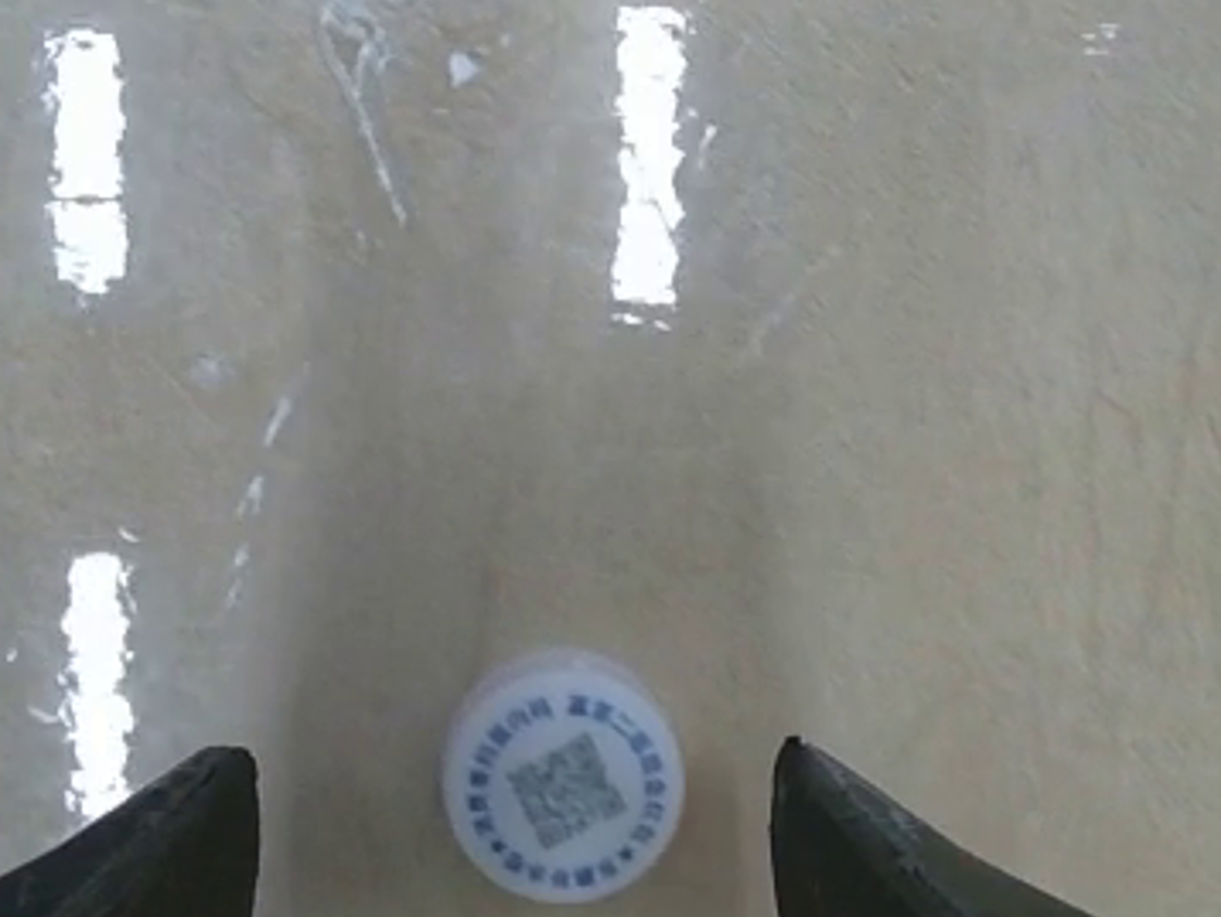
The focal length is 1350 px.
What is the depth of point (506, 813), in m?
0.162
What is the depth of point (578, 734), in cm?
16.1
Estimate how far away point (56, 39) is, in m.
0.162
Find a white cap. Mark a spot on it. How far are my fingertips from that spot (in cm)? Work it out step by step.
Where the fingertips would meet: at (508, 775), depth ≈ 14.9 cm
White cap: at (557, 765), depth ≈ 16.1 cm
Forward = object depth − fingertip depth = 16.1 − 14.9 = 1.2 cm
Right of the fingertips ≈ 0.6 cm
Down from the fingertips ≈ 0.0 cm
Distance = √(forward² + right² + down²) = √(1.2² + 0.6² + 0.0²) = 1.3 cm
